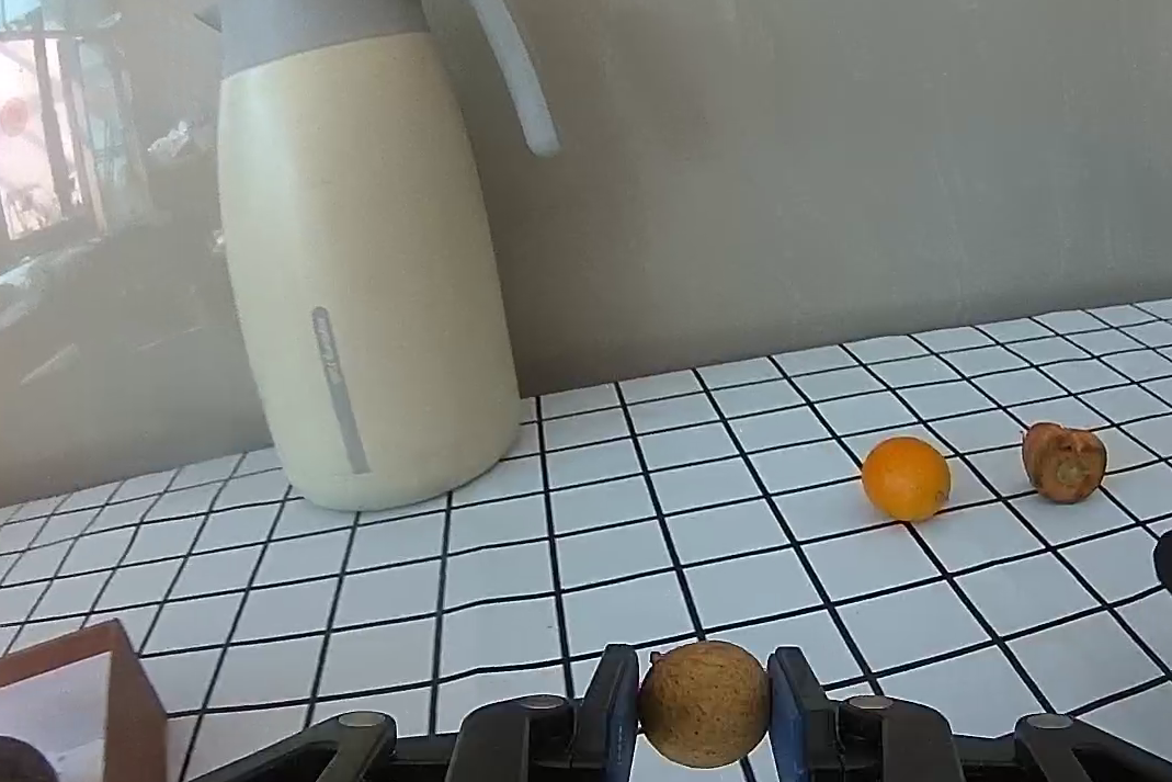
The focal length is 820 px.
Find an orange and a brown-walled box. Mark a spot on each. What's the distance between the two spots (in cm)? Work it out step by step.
Orange: at (905, 479), depth ≈ 31.2 cm
Brown-walled box: at (128, 705), depth ≈ 20.9 cm
Difference in the image plane ≈ 27.3 cm
Depth difference = 31.2 − 20.9 = 10.3 cm
Straight-line distance = √(difference in the image plane² + depth difference²) = √(27.3² + 10.3²) = 29.2 cm
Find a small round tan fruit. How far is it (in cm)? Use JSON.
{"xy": [705, 705], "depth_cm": 12.8}
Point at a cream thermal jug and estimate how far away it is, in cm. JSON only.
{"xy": [365, 227], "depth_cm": 31.5}
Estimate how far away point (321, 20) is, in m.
0.28
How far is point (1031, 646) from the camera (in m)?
0.26
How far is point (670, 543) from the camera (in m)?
0.33
